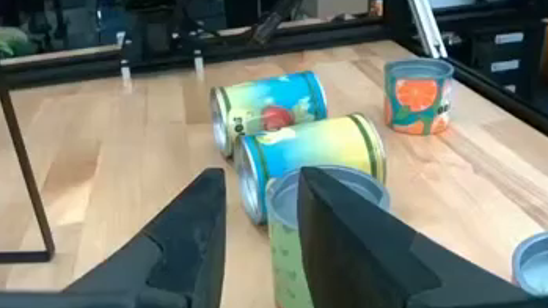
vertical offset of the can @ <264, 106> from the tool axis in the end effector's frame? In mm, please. You'd move 110 mm down.
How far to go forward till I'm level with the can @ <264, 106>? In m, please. It's 0.339 m.
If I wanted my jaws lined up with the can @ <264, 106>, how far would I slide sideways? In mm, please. Approximately 37 mm to the right.
